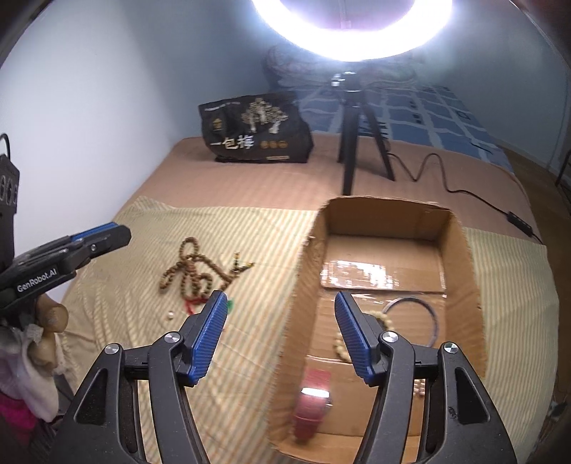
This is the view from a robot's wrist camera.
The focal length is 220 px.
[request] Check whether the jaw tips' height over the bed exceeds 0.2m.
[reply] no
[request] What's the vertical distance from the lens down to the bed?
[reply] roughly 0.237m
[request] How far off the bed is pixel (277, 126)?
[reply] roughly 0.080m
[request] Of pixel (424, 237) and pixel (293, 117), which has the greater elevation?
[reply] pixel (293, 117)
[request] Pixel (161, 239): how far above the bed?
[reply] roughly 0.000m
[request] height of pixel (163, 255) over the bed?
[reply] roughly 0.000m
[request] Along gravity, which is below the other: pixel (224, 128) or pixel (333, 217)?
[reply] pixel (333, 217)
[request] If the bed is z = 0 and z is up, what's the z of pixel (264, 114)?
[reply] roughly 0.103m
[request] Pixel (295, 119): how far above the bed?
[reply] roughly 0.092m
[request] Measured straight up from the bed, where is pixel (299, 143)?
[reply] roughly 0.044m
